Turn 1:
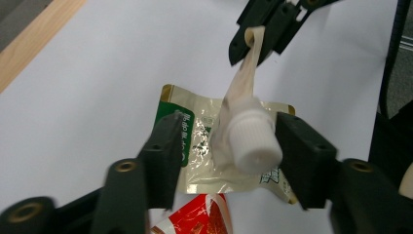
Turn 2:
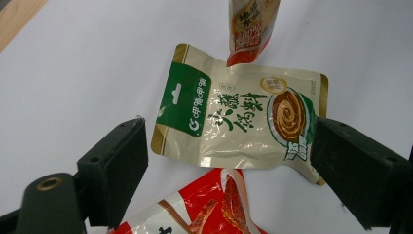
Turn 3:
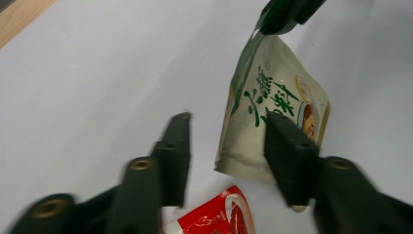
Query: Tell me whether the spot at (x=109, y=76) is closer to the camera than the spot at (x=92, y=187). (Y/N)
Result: N
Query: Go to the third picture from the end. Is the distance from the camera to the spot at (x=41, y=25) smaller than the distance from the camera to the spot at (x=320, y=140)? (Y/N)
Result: N
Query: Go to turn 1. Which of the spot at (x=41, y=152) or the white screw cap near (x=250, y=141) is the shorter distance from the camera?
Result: The white screw cap near (x=250, y=141) is nearer the lens.
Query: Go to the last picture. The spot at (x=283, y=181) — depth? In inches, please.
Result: Approximately 3.3 inches.
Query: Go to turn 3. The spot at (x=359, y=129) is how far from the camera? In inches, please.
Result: Maybe 8.7 inches.
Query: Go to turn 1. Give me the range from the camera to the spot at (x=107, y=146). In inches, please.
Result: Estimated at 10.8 inches.
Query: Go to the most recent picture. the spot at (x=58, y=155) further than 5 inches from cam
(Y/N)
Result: Y
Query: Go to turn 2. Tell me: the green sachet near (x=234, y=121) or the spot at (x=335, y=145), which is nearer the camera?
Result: The spot at (x=335, y=145) is closer.
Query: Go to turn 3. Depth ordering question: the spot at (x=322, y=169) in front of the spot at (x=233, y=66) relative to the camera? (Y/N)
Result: Y
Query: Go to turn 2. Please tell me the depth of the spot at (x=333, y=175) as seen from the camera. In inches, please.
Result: Around 3.2 inches.
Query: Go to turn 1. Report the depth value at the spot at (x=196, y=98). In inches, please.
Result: Estimated at 11.3 inches.
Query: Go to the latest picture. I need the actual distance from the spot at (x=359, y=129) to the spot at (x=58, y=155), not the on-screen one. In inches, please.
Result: Close to 12.5 inches.
